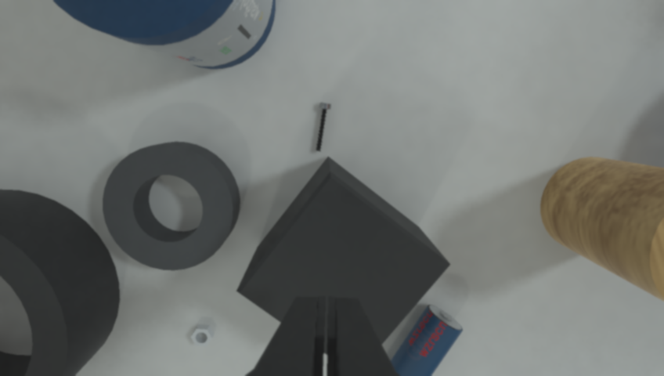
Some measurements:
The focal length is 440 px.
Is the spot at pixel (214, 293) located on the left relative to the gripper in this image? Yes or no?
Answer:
Yes.
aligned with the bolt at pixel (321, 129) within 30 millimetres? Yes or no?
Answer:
No.
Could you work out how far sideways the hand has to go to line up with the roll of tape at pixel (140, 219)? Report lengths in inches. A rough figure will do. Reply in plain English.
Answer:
Centering the tool tip on the roll of tape at pixel (140, 219) calls for a sideways translation of 4 inches to the left.
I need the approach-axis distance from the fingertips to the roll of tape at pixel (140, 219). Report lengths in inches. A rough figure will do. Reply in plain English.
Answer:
Along the gripper's pointing direction, the roll of tape at pixel (140, 219) lies ahead of the fingertips by 3 inches.
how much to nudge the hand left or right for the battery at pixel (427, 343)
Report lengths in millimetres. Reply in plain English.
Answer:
The arm's lateral step to align the jaws with the battery at pixel (427, 343) is 49 millimetres to the right.
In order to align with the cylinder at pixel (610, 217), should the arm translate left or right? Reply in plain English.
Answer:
The lateral correction needed for the cylinder at pixel (610, 217) is to the right.
